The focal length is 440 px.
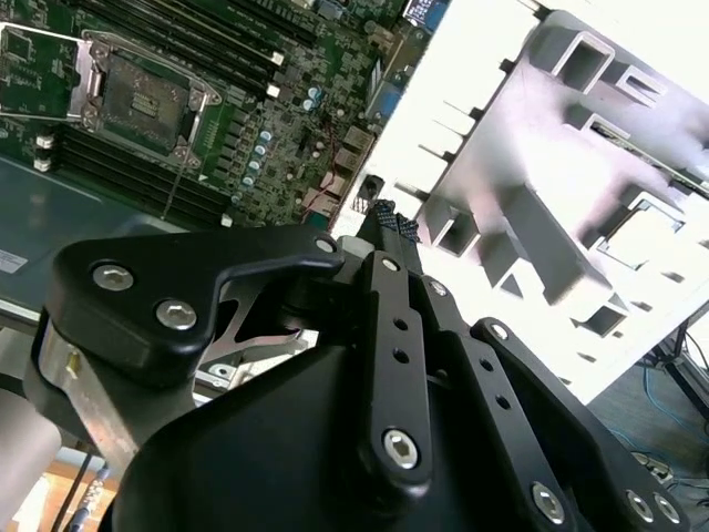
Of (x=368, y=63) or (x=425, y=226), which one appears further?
(x=425, y=226)

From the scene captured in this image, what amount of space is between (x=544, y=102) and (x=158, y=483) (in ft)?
1.185

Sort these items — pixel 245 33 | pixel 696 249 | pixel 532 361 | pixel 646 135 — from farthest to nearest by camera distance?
pixel 696 249 > pixel 646 135 > pixel 245 33 > pixel 532 361

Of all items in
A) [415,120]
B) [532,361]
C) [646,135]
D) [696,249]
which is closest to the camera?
[532,361]

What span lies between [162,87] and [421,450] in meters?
0.336

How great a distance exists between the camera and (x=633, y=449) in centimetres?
182.4

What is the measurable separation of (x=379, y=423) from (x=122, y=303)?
4.5 centimetres

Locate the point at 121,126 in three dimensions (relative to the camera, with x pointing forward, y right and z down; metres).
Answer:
(0.336, -0.179, -0.106)

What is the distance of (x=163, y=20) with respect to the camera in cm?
29.8

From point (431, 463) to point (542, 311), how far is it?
1.388ft

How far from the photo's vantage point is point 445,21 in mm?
164

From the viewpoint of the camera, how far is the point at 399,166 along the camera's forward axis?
195 millimetres

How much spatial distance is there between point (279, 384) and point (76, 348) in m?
0.034

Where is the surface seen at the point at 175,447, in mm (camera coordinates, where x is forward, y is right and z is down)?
(56, -23, 24)

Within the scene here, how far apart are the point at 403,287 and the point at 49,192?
0.351 meters

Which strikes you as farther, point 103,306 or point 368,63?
point 368,63

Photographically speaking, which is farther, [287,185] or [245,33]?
[287,185]

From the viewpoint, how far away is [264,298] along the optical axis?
107 mm

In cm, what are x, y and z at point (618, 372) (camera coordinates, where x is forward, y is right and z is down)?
(48.5, 29.6, 12.2)

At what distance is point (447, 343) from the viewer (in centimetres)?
10.1

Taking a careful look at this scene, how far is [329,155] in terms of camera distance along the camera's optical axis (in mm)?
340

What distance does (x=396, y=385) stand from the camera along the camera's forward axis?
0.075 meters

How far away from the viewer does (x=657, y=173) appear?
0.357 metres
